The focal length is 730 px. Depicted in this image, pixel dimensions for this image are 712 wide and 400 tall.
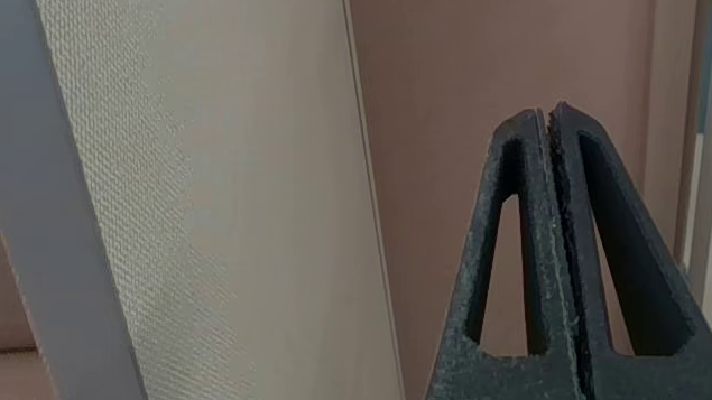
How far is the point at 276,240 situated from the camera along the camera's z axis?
28.0 centimetres

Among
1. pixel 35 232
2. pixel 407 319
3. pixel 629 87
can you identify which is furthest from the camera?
pixel 407 319

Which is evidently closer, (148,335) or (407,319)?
(148,335)

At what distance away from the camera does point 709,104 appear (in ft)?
1.737

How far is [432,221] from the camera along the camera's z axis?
2.142 ft

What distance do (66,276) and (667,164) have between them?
1.757ft

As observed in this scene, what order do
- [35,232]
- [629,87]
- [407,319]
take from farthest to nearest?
[407,319] → [629,87] → [35,232]

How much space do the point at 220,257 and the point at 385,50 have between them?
1.249 ft

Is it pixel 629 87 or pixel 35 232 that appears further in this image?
pixel 629 87

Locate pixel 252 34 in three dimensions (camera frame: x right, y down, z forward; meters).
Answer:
(-0.035, -0.059, 0.266)

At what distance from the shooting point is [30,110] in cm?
14.5

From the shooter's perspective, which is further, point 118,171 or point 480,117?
point 480,117

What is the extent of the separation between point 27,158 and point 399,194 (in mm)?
502

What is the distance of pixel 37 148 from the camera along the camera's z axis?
5.81 inches

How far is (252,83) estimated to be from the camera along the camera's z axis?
0.861 ft

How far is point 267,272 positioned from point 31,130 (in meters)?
0.131

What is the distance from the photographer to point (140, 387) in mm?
171

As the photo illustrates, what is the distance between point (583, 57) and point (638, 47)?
4.5 centimetres

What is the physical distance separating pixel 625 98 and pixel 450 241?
203mm

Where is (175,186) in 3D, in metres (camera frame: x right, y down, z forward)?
(-0.044, -0.004, 0.193)

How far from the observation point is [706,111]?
53.4 cm

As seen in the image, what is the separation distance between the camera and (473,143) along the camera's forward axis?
2.011 ft

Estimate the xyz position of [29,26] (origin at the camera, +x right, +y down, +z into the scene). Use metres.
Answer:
(-0.056, -0.031, 0.138)
